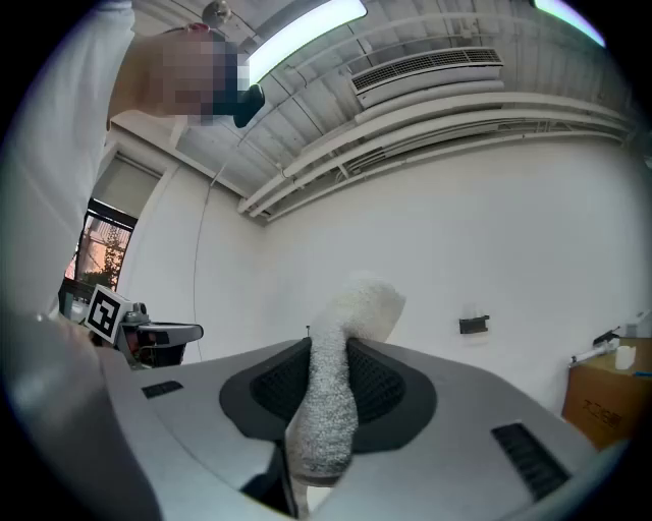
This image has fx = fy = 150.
Question: What's the distance to the spot at pixel x=412, y=145 from the camera position? A rough figure will do.
Answer: about 1.3 m

Question: distance camera the spot at pixel x=328, y=219
A rough figure will do.
Answer: about 1.9 m

Question: the spot at pixel x=314, y=294 further than 0.8 m from cam
Reply YES or NO.
Answer: YES

Question: How far from the spot at pixel x=328, y=219 is the spot at pixel x=424, y=193? A rough figure will do.
Answer: about 1.1 m

Question: Estimate depth: the spot at pixel x=381, y=169. A rough figure will do.
Answer: about 1.5 m

Question: Tell me the distance from the viewpoint to the spot at pixel x=362, y=249. A rough figure will do.
Answer: about 1.5 m

